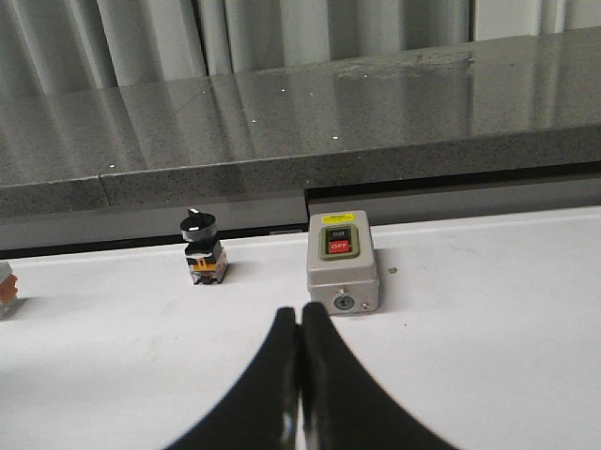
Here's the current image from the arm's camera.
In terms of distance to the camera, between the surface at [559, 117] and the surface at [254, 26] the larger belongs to the surface at [254, 26].
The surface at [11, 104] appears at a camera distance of 1043 millimeters.
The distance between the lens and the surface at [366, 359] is 342 millimeters.
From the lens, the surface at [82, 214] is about 543 millimeters away.
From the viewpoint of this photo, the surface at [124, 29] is 993 millimeters away.
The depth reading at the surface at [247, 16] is 977 millimeters.
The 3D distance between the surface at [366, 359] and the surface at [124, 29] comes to 930 millimeters.
